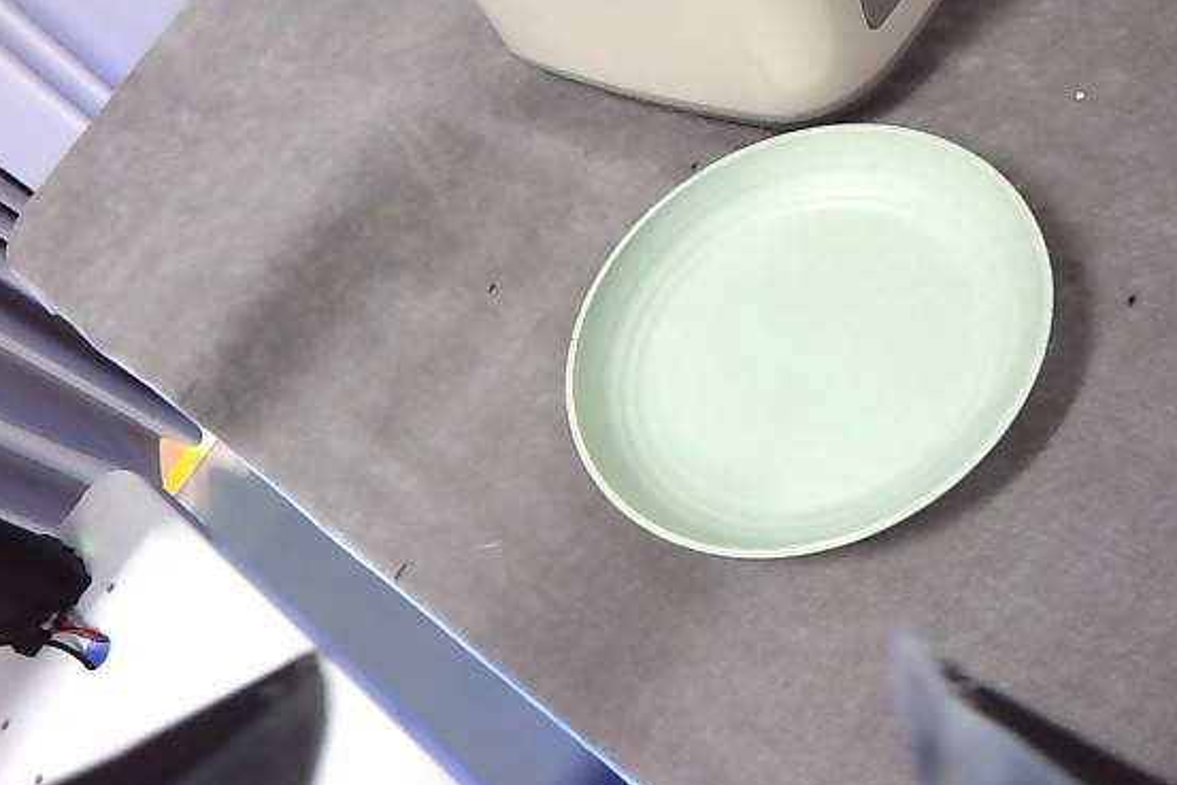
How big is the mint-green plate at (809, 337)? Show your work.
Real size ~ 19.5 cm
Edge pixels: (598, 482), (1021, 200)
Apparent size = sqrt((1021 - 598)**2 + (482 - 200)**2) = 508 px
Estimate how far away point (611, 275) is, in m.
0.44
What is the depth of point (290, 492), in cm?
51.1
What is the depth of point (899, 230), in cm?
40.6
